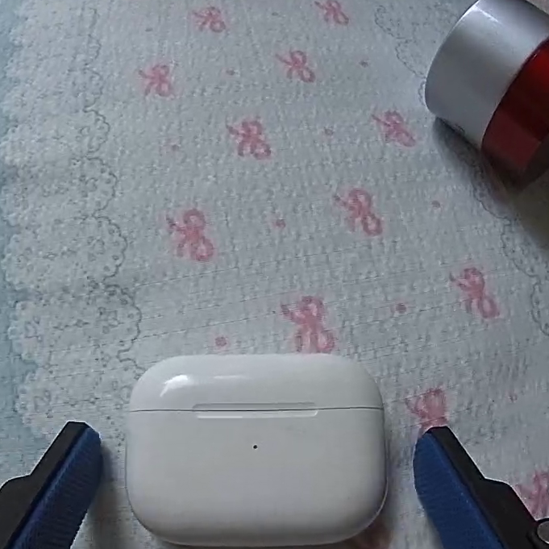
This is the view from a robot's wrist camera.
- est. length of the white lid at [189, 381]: 2.1 in
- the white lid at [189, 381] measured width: 0.5 in
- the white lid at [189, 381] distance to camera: 4.2 in
